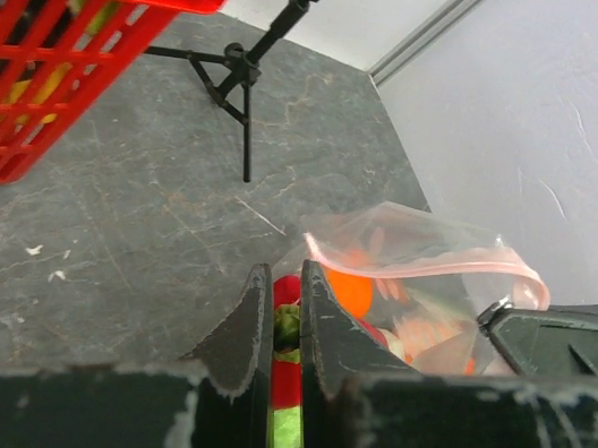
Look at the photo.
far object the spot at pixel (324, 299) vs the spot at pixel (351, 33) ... The spot at pixel (351, 33)
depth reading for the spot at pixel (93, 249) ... 38 cm
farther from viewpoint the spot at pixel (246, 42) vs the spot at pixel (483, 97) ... The spot at pixel (483, 97)
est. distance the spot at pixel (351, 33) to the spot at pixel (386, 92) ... 15 cm
